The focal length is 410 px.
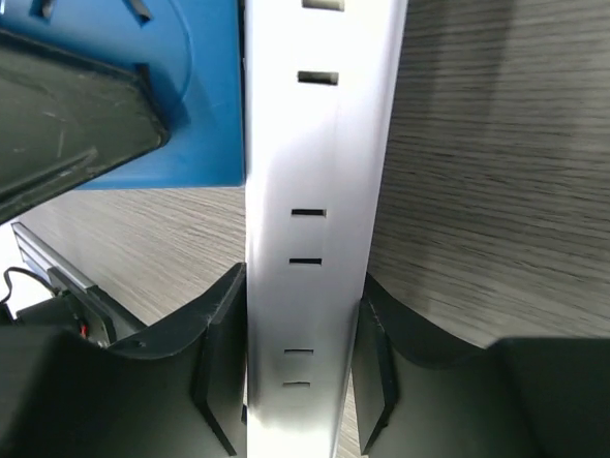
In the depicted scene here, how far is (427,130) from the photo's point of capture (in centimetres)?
13.1

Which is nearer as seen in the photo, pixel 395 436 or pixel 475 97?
pixel 395 436

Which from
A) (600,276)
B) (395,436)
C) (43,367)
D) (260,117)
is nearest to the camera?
(43,367)

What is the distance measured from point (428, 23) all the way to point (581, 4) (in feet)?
0.129

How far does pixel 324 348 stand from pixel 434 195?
63 mm

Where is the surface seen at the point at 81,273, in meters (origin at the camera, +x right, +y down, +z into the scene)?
(-0.276, 0.055, 0.499)

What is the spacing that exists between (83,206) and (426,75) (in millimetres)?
382

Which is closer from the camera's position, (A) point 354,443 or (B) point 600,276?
(B) point 600,276

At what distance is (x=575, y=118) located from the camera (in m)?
0.102

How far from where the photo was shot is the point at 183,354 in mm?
65

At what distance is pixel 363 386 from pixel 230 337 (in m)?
0.035

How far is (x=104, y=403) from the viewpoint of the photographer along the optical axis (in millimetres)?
45

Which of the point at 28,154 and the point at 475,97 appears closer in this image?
the point at 28,154

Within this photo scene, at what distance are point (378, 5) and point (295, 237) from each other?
54 mm

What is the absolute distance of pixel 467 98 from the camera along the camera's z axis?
11.9 cm

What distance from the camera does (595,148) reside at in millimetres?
101

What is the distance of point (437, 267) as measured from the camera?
0.144 metres

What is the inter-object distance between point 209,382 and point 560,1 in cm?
11.8

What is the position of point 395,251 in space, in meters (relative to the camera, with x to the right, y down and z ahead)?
(0.035, 0.009, 0.155)

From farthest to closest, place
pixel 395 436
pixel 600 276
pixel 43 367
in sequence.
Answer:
1. pixel 600 276
2. pixel 395 436
3. pixel 43 367

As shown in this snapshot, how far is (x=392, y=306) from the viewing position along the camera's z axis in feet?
0.328

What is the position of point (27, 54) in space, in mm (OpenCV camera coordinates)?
(-43, -27, 62)

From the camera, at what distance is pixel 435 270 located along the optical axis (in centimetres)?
14.5
